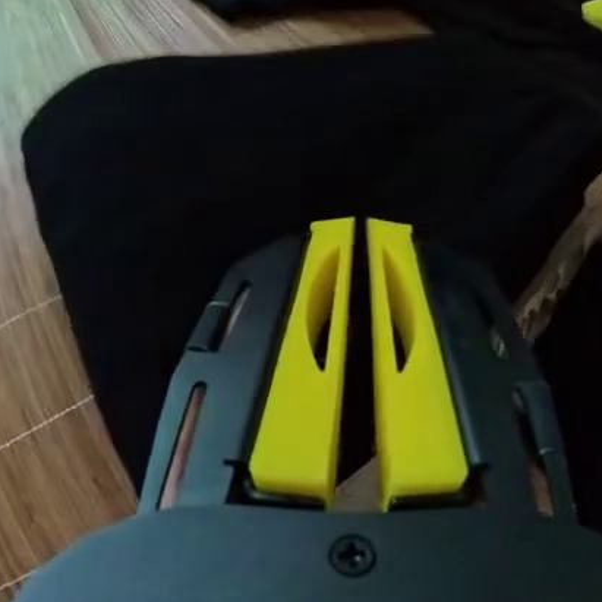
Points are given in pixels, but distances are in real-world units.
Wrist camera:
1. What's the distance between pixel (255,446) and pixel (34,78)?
about 16.7 inches
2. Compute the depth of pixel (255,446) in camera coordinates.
about 2.8 inches
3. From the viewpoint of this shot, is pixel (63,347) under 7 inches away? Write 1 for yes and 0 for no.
0
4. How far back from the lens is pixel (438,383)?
about 3.0 inches
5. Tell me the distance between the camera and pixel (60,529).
about 7.2 inches
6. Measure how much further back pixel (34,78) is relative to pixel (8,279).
about 3.2 inches
